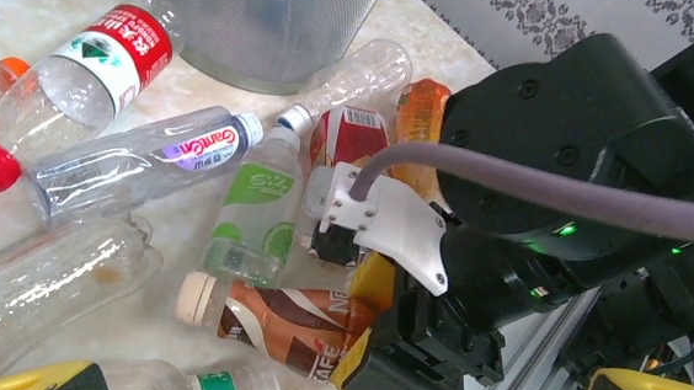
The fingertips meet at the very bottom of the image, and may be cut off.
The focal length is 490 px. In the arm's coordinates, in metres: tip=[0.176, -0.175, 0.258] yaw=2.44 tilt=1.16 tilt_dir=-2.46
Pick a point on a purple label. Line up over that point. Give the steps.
Purple label: pixel (207, 148)
Where the gripper would land: below the image
Gap right in the image ≈ -0.032 m
Gap up in the image ≈ 0.236 m
Image right, in the arm's axes = (cos(yaw), sin(yaw)) = (cos(2.44), sin(2.44)) = (-0.764, 0.645)
Image up, in the arm's axes = (-sin(yaw), cos(yaw)) = (-0.645, -0.764)
Move = gap right × image right + gap up × image up = -0.032 × (-0.764, 0.645) + 0.236 × (-0.645, -0.764) = (-0.128, -0.201) m
Goal = tip + move = (0.176, -0.175) + (-0.128, -0.201) = (0.048, -0.376) m
Length of the move = √((-0.128)² + (-0.201)²) = 0.238 m
Lined up already (within 0.02 m)? 0.238 ≥ 0.02, so no
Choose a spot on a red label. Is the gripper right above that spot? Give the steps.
Red label: pixel (94, 53)
Where the gripper would land: below the image
Gap right in the image ≈ -0.129 m
Gap up in the image ≈ 0.285 m
Image right, in the arm's axes = (cos(yaw), sin(yaw)) = (cos(2.44), sin(2.44)) = (-0.764, 0.645)
Image up, in the arm's axes = (-sin(yaw), cos(yaw)) = (-0.645, -0.764)
Move = gap right × image right + gap up × image up = -0.129 × (-0.764, 0.645) + 0.285 × (-0.645, -0.764) = (-0.085, -0.301) m
Goal = tip + move = (0.176, -0.175) + (-0.085, -0.301) = (0.091, -0.476) m
Length of the move = √((-0.085)² + (-0.301)²) = 0.313 m
Lined up (within 0.02 m)? 0.313 ≥ 0.02, so no
